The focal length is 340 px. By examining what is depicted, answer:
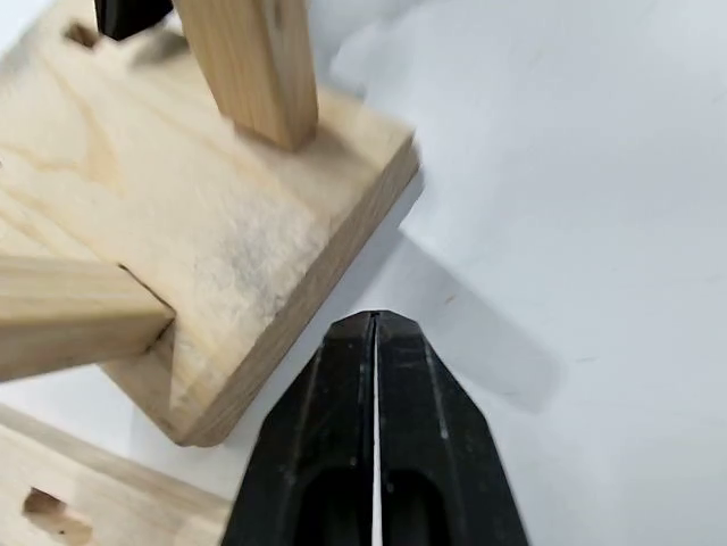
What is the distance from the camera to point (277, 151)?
128mm

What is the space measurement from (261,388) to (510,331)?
93mm

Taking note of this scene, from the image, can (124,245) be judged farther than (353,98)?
No

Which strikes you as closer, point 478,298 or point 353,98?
point 478,298

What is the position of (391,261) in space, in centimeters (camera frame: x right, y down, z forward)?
(0.8, -1.4, 13.6)

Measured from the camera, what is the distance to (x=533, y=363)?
11.5 centimetres

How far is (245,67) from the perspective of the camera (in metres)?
0.106

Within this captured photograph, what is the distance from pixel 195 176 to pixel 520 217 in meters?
0.124

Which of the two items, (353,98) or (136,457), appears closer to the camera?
(136,457)

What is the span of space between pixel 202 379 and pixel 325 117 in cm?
10.3

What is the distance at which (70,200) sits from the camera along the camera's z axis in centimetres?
14.0

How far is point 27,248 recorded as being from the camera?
0.131 metres

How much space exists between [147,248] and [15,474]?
0.101 m

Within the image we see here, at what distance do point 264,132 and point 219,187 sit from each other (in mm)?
26

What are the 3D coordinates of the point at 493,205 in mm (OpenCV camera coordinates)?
(48, -36, 135)

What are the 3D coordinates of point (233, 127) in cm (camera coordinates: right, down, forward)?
(-5.3, -6.5, 13.3)

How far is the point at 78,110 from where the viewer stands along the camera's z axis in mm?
155

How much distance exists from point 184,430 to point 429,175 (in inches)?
5.09

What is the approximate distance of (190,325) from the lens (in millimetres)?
113

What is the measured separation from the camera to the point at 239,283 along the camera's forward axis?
0.114 m

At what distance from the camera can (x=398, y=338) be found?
0.076 meters
